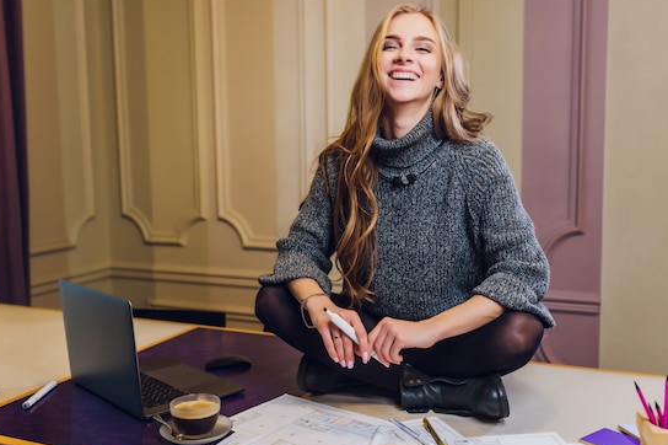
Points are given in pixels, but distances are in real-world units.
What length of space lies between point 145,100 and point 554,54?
1789mm

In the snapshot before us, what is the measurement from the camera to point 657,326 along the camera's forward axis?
243 centimetres

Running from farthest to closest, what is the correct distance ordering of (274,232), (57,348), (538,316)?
(274,232) → (57,348) → (538,316)

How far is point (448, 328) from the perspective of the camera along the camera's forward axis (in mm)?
1244

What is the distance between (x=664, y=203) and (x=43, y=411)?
2.02 m

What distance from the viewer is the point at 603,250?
2.47 metres

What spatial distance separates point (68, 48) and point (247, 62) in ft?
2.63

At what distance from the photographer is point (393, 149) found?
146cm

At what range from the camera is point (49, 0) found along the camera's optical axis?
297 centimetres

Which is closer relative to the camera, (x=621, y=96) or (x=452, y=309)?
(x=452, y=309)

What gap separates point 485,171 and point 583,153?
1195 millimetres

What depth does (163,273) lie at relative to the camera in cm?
327

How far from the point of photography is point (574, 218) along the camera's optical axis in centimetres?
249

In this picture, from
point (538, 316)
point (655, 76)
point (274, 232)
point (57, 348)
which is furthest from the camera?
point (274, 232)

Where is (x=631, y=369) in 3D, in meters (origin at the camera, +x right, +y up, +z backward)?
(1.06, -0.52, -2.48)

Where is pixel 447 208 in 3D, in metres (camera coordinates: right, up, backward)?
(0.23, 0.03, -1.42)

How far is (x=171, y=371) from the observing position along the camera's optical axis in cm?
146

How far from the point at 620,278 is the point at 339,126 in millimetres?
1205

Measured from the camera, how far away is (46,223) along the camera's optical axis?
117 inches

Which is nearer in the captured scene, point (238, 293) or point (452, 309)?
point (452, 309)

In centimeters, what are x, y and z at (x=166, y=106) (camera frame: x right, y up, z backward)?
(-75, 52, -316)

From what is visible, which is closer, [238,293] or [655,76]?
[655,76]

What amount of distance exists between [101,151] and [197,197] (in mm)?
543
